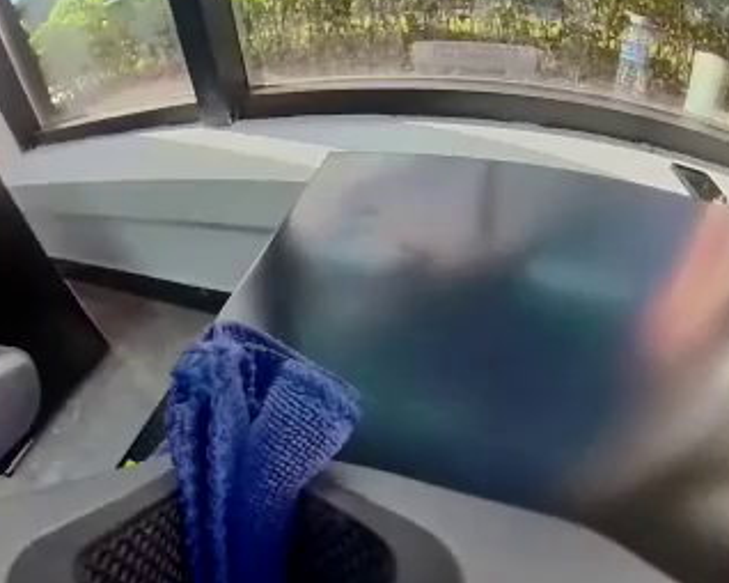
Along the depth axis, the point at [315, 212] lies beyond the point at [292, 281] by 0.050 m.
Along the depth axis, the point at [17, 150] lies beyond the point at [494, 164] by 0.479 m.
Depth-wise, of the point at [388, 143] and the point at [234, 434], the nearer is the point at [234, 434].
The camera is separated from the point at [200, 556] by 0.064 m.
The segment joining the point at [315, 212] and the point at [292, 281] has a length of 0.071 m.
The point at [234, 434] lies at a distance from the point at [388, 143] of about 0.567 m.
